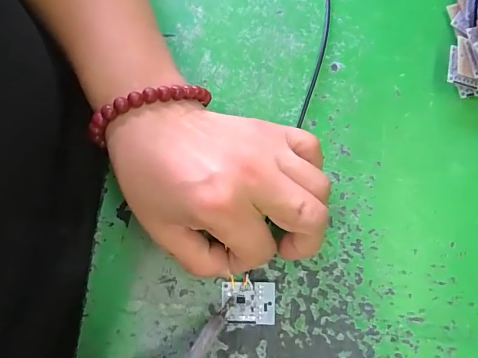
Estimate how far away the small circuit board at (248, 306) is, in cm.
24.2
